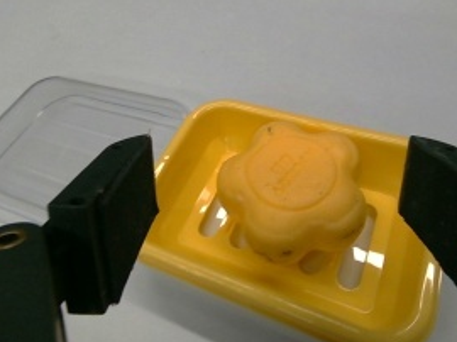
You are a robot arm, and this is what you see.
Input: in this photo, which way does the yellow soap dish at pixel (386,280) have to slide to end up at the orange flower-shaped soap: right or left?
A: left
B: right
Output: A: left
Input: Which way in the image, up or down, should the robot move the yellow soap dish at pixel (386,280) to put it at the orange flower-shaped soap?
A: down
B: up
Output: B: up
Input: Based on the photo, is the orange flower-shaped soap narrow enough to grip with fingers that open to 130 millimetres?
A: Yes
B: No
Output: A: Yes
